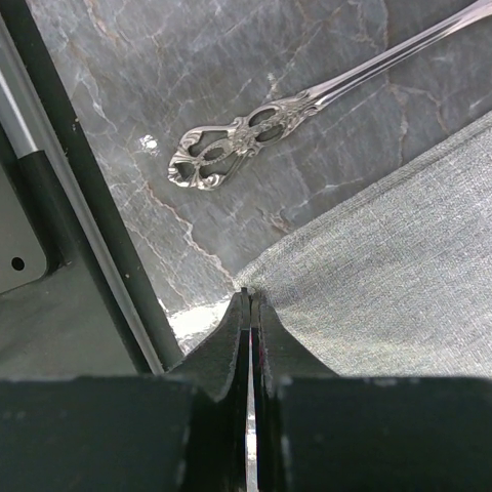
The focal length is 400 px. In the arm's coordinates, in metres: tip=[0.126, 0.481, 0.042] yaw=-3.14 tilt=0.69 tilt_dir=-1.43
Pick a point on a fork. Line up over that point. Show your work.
Fork: pixel (341, 87)
Spot straight below the gripper: (258, 285)
Gap right in the picture ≈ 0.033 m
Gap up in the picture ≈ 0.080 m
Picture right, in the arm's axes = (cos(yaw), sin(yaw)) = (cos(-3.14), sin(-3.14)) = (-1.000, -0.002)
Picture up, in the arm's axes = (-sin(yaw), cos(yaw)) = (0.002, -1.000)
Move = gap right × picture right + gap up × picture up = 0.033 × (-1.000, -0.002) + 0.080 × (0.002, -1.000) = (-0.033, -0.080) m
Goal = tip + move = (0.126, 0.481) + (-0.033, -0.080) = (0.093, 0.401) m
Distance to move = √((-0.033)² + (-0.080)²) = 0.087 m
Lined up to begin with (within 0.02 m)? 0.087 ≥ 0.02, so no
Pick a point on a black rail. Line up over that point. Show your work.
Black rail: pixel (54, 205)
Spot straight below the gripper: (258, 285)
Gap right in the picture ≈ -0.091 m
Gap up in the picture ≈ 0.034 m
Picture right, in the arm's axes = (cos(yaw), sin(yaw)) = (cos(-3.14), sin(-3.14)) = (-1.000, -0.002)
Picture up, in the arm's axes = (-sin(yaw), cos(yaw)) = (0.002, -1.000)
Move = gap right × picture right + gap up × picture up = -0.091 × (-1.000, -0.002) + 0.034 × (0.002, -1.000) = (0.091, -0.034) m
Goal = tip + move = (0.126, 0.481) + (0.091, -0.034) = (0.217, 0.447) m
Distance to move = √(0.091² + (-0.034)²) = 0.097 m
Lined up to begin with (within 0.02 m)? 0.097 ≥ 0.02, so no
